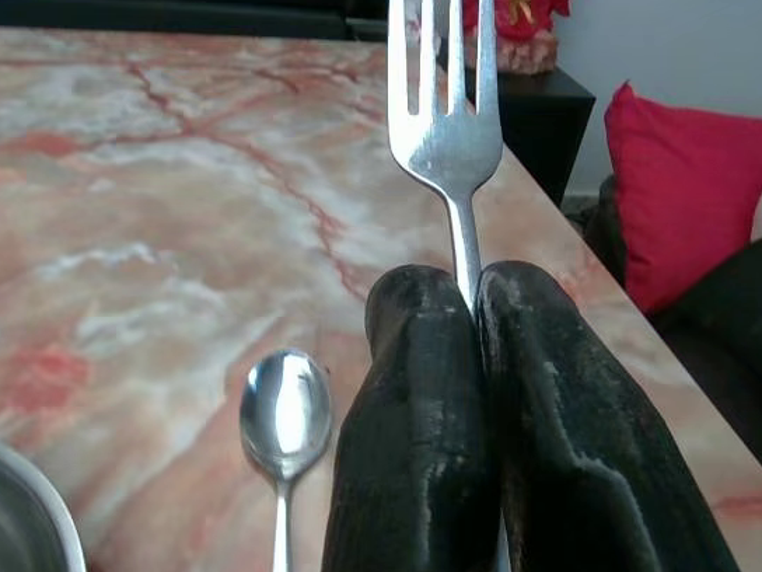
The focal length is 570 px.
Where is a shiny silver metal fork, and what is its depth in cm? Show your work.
Pixel: (448, 147)
Edge pixels: (390, 133), (500, 133)
Apparent size = 500 − 390 = 110 px
Real size ≈ 2.3 cm
Distance from the camera = focal length × real size ÷ apparent size = 570 × 2.3 ÷ 110 = 11.9 cm
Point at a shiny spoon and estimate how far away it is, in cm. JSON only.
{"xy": [287, 412], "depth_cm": 25.0}
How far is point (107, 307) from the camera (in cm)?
32.4
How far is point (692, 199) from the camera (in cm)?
83.4
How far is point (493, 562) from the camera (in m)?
0.07
